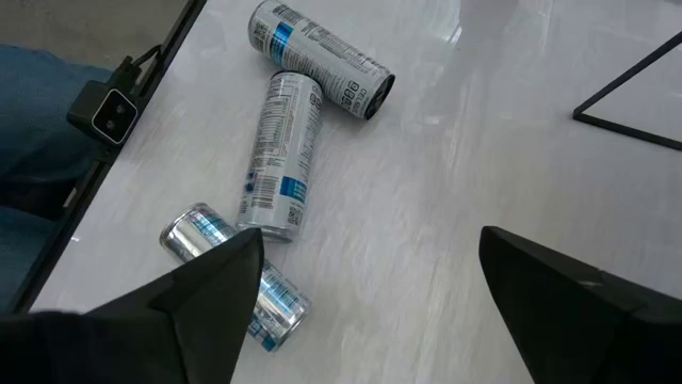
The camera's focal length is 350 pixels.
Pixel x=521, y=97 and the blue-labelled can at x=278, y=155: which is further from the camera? I think pixel x=521, y=97.
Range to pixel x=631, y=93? About 40 centimetres.
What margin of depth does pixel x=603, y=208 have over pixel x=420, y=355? Close to 5 centimetres.
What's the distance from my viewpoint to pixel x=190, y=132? Pixel x=190, y=132 sits about 37 centimetres away.
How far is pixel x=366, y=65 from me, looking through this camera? It's 34 centimetres away.
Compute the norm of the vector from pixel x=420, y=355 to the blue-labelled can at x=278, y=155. 22 centimetres
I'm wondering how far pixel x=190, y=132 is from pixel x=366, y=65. ~20 centimetres
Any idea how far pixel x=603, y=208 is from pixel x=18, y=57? 75 centimetres or so.
